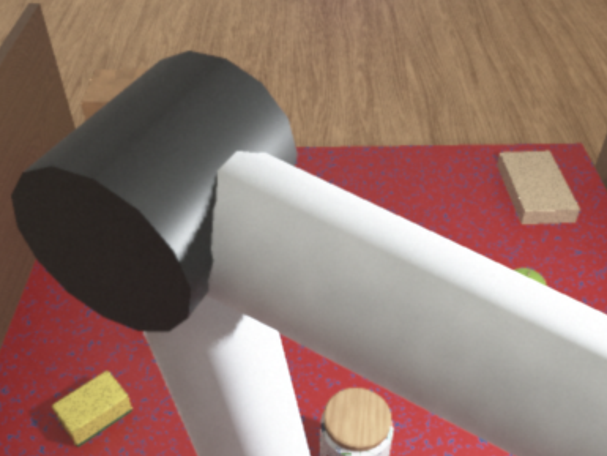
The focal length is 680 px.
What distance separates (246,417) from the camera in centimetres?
43.7

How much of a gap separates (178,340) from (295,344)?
660mm

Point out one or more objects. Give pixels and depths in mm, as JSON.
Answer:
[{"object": "sponge", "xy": [92, 409], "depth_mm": 905}, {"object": "jar", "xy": [355, 442], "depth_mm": 764}, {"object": "box", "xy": [536, 188], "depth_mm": 1253}]

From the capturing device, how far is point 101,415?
0.905 m

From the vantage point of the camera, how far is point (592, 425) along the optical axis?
298mm

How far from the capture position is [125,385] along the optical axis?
98.0 cm

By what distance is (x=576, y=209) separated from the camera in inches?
47.67

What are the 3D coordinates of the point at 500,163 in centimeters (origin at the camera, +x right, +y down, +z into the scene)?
(38.4, -12.6, 133.4)

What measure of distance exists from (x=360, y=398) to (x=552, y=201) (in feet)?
2.027

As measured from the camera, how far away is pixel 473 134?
2510 millimetres

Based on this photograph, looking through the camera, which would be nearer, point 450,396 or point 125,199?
point 125,199

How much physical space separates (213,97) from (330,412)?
534 mm

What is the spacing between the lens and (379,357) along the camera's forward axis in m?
0.317

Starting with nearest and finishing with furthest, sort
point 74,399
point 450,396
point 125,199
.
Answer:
point 125,199 < point 450,396 < point 74,399

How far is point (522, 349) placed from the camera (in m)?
0.303

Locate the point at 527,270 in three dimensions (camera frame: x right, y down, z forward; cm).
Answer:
(34.8, 6.6, 106.3)

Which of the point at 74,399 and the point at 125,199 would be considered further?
the point at 74,399

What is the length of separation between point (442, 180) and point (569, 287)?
32.6cm
